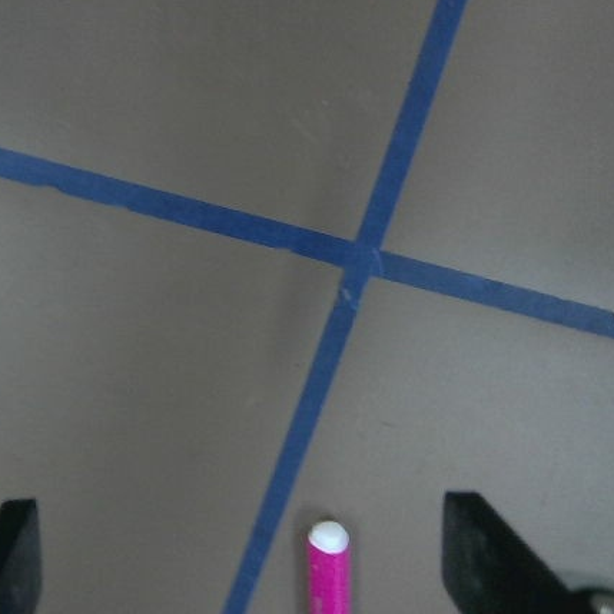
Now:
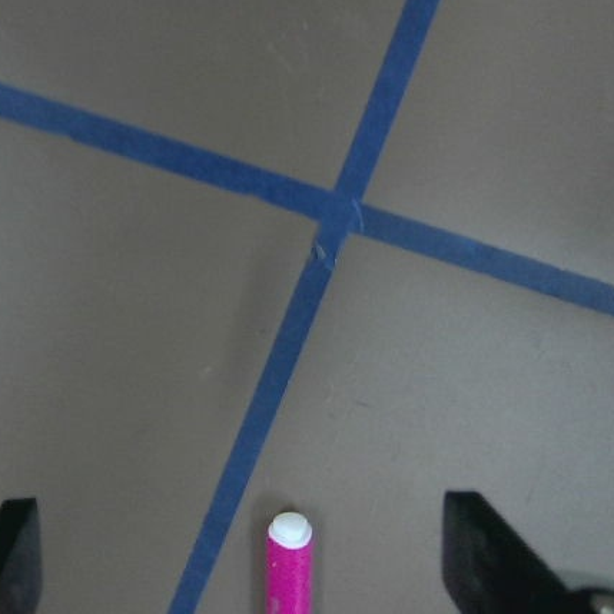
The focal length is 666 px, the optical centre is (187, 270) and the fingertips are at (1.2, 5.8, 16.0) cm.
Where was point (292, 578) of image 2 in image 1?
[331, 580]
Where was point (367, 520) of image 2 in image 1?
[397, 526]
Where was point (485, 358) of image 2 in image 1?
[497, 380]
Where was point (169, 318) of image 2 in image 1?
[216, 356]
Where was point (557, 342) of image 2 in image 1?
[562, 363]
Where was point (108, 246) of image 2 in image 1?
[160, 297]
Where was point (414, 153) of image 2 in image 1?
[424, 206]
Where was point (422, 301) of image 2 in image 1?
[438, 332]
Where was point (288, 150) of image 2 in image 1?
[314, 209]
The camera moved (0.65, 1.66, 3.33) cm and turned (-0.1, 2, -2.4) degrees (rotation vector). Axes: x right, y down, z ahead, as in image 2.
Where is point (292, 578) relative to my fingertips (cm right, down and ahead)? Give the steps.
Same point in image 1: (331, 580)
Lens distortion: small
Without the rotation = (331, 580) rotated by (0.1, -2, 2.4) degrees = (294, 582)
Parallax in y = 582 − 578 = 4 px, too small to triangulate
Estimated depth ≈ 23.3 cm
Right of the camera = (x − centre x) × depth / focal length = (292 − 187) × 23.3 / 666 = 3.7 cm
Down from the camera = (y − centre y) × depth / focal length = (578 − 270) × 23.3 / 666 = 10.8 cm
From the fingertips = (right, down, depth) − fingertips = (3.7, 10.8, 23.3) − (1.2, 5.8, 16.0) = (2.5, 5.0, 7.3) cm
Between the fingers? no
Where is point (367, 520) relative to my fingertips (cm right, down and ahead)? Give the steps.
Same point in image 1: (397, 526)
Lens distortion: small
Without the rotation = (397, 526) rotated by (0.1, -2, 2.4) degrees = (361, 530)
Parallax in y = 530 − 520 = 10 px
Pixels from centre = 530 − 270 = 260 px
Depth = (focal length × move down − pixels from centre × move ahead) / parallax = (666 × 1.66 − 260 × 3.33) / 10 = (1105.56 − 865.8) / 10 = 239.76 / 10 = 24.0 cm
Right of the camera = (x − centre x) × depth / focal length = (367 − 187) × 24.0 / 666 = 6.5 cm
Down from the camera = (y − centre y) × depth / focal length = (520 − 270) × 24.0 / 666 = 9.0 cm
From the fingertips = (right, down, depth) − fingertips = (6.5, 9.0, 24.0) − (1.2, 5.8, 16.0) = (5.3, 3.2, 8.0) cm
Between the fingers? no
